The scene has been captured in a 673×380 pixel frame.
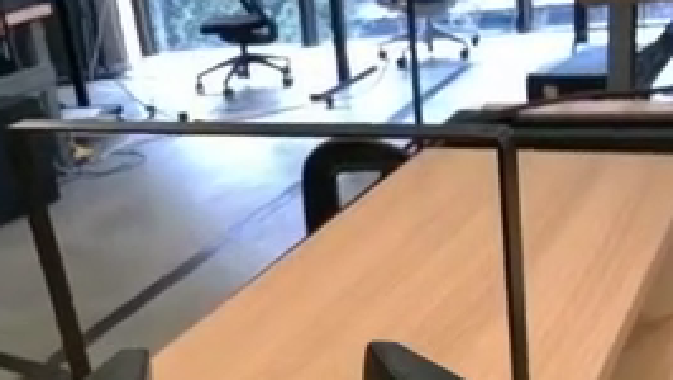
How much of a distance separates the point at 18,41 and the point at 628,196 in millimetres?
3500

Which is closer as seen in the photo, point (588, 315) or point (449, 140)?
point (449, 140)

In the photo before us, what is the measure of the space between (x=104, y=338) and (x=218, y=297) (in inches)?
14.94

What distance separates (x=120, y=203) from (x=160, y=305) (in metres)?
1.085

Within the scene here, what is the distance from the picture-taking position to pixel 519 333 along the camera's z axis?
252 mm

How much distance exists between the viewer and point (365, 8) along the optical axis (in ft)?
16.114

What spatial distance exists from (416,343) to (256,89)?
4.531 meters

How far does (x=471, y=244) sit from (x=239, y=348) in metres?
0.168

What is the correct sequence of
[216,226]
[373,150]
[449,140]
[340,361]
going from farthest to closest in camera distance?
[216,226] → [373,150] → [340,361] → [449,140]

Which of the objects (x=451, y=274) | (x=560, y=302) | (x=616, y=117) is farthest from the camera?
(x=616, y=117)

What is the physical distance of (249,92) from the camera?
189.05 inches

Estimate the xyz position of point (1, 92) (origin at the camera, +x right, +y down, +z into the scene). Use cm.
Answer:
(-144.6, -42.8, 337.7)

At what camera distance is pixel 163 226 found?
3.150 m

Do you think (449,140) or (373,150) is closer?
(449,140)

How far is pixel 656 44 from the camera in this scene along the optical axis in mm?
2708

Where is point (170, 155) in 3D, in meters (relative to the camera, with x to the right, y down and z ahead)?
(-0.844, -0.173, 4.097)

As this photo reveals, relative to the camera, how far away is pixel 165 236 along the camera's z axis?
3.026 m

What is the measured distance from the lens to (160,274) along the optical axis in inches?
105.87

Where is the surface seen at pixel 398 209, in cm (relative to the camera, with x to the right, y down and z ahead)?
(3.9, 1.4, 57.6)

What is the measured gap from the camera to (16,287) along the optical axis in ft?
8.903

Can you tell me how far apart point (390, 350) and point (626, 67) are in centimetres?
206.2

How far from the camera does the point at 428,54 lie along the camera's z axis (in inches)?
194.72

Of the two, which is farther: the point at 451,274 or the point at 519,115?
the point at 519,115
